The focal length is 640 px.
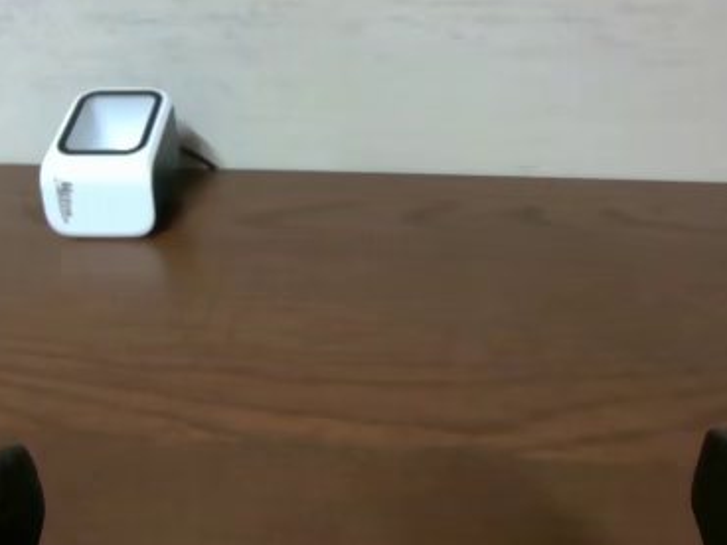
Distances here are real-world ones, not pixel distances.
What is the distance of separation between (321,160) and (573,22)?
249 mm

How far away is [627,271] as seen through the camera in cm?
45.0

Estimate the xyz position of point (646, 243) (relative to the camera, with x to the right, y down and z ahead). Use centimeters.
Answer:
(21.3, -2.2, 48.3)

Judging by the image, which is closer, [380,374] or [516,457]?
[516,457]

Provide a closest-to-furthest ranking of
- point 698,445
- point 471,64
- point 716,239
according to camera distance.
point 698,445
point 716,239
point 471,64

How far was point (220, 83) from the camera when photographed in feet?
1.88

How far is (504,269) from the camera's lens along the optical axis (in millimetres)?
454

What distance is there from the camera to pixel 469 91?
559 mm

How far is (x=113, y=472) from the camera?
0.994 feet

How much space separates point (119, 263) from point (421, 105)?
0.951ft

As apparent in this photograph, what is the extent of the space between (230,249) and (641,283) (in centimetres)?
29.4

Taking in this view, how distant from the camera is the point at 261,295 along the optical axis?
1.413 ft

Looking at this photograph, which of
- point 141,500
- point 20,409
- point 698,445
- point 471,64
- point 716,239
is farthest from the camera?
point 471,64

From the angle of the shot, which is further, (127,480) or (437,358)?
(437,358)

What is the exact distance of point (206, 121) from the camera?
1.945 ft

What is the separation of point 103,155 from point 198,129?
5.31 inches

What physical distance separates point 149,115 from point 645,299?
395 mm

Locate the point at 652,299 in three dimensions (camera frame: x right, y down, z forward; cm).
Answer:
(18.9, 1.7, 42.1)

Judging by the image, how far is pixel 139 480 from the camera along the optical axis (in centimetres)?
29.8

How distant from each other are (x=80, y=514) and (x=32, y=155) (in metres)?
0.46

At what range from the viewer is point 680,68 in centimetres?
53.6

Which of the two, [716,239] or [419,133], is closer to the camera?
[716,239]

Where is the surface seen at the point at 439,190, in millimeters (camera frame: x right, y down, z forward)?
(67, -72, 567)
